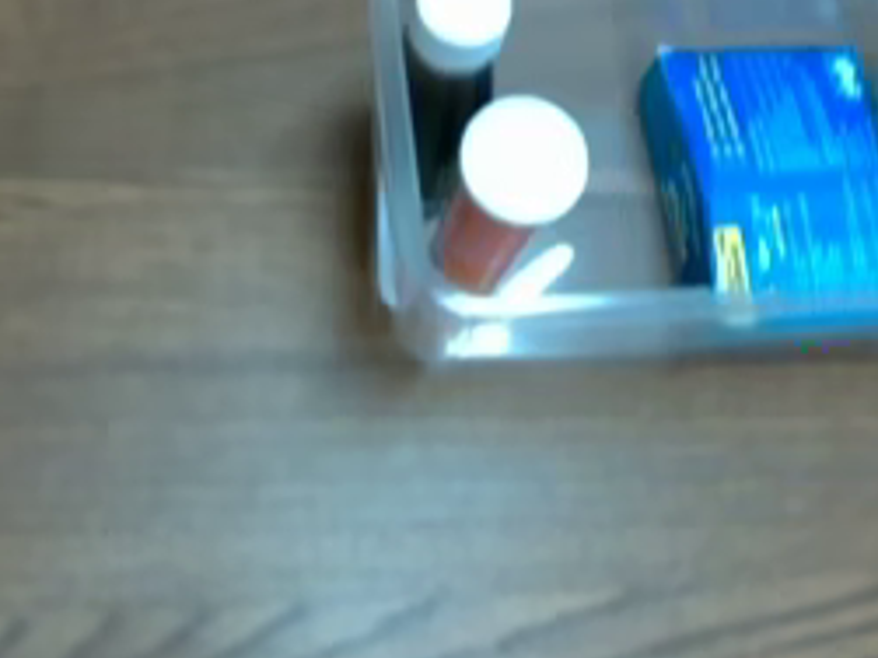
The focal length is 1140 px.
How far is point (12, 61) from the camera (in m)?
0.447
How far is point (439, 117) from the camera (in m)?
0.373
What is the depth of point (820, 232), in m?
0.413
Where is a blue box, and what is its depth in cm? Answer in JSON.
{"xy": [757, 110], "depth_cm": 43.2}
